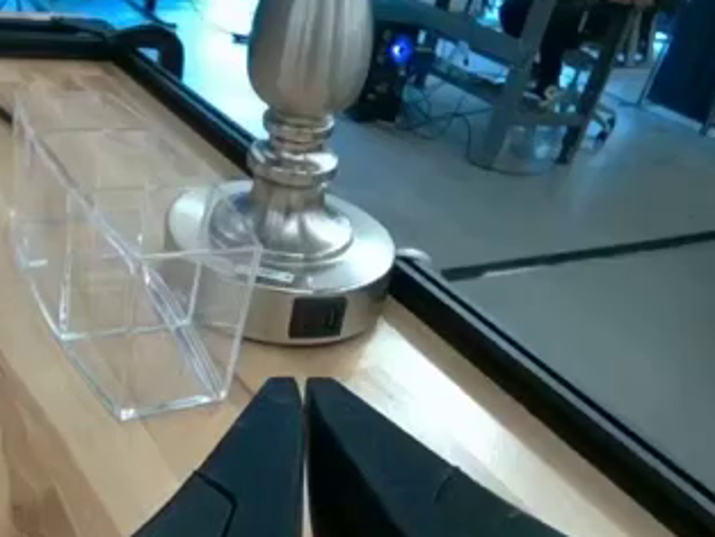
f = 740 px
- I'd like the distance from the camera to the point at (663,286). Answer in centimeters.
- Roughly 273.9 cm.
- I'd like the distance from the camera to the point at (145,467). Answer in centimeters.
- Roughly 28.4 cm.
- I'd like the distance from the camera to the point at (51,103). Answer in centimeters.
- Roughly 58.9 cm.
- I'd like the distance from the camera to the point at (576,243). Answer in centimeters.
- Roughly 288.1 cm.
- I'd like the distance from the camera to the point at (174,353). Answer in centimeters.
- Roughly 34.7 cm.
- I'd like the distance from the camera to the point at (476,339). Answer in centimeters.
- Roughly 40.6 cm.
